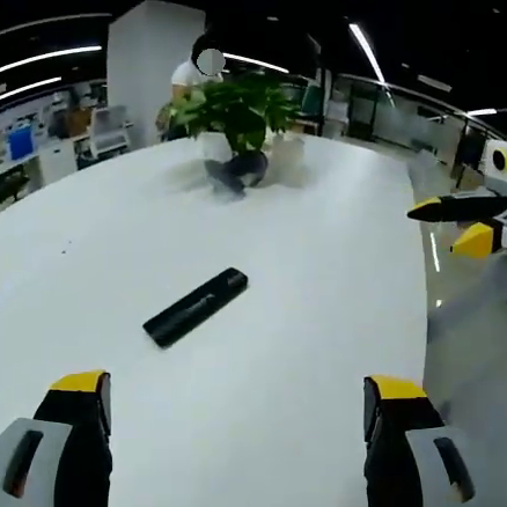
Q1. Image-space vertical direction needed to move the potted plant onto the black remote: up or down?
A1. Down

Q2. With an aperture of 0.02 metres, is the gripper wide enough for the black remote?
A2. No

Q3. Relative to where the potted plant is, is the black remote farther from the lens or closer to it?
A3. Closer

